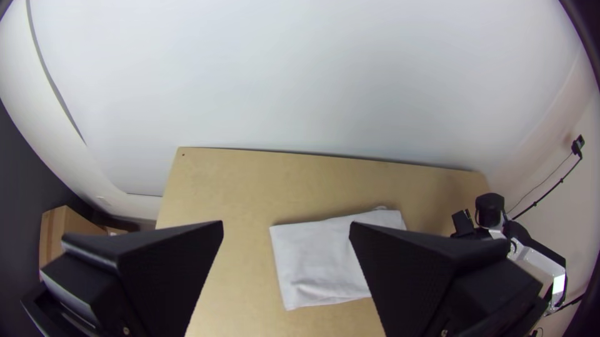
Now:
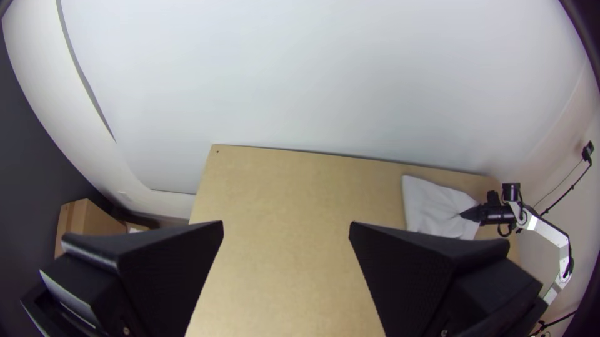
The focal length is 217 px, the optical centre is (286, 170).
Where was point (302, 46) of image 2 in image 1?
[264, 38]
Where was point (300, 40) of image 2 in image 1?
[262, 31]
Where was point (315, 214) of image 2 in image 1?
[285, 219]
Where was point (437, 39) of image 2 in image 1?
[418, 26]
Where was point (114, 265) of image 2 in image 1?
on the gripper
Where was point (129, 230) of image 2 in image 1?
[109, 234]
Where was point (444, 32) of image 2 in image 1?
[426, 19]
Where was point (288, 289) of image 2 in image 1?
[258, 299]
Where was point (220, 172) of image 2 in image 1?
[186, 176]
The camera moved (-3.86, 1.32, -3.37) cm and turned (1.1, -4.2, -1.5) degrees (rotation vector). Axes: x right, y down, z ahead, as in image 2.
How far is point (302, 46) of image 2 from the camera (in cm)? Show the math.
Same point in image 1: (264, 38)
Lens distortion: too large to triangulate
Estimated depth: about 37.0 cm
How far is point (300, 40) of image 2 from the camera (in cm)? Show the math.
Same point in image 1: (262, 31)
Lens distortion: too large to triangulate
Estimated depth: about 35.8 cm
